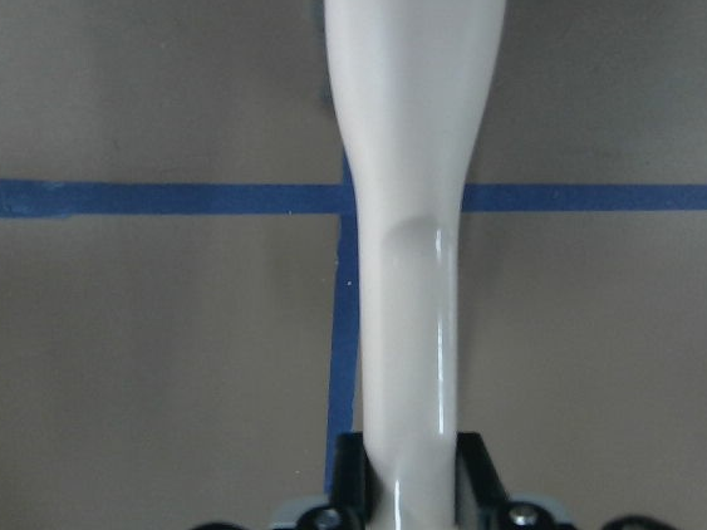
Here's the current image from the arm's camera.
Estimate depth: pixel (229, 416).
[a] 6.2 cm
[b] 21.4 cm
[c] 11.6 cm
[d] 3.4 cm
b
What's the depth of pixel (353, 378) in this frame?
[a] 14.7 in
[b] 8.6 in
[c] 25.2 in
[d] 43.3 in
b
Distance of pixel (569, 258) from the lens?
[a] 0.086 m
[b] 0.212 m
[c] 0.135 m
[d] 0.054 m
b
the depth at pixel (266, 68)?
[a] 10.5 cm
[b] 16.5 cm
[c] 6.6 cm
b
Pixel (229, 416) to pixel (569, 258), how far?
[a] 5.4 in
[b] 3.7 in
a
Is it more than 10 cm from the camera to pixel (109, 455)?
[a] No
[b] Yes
b
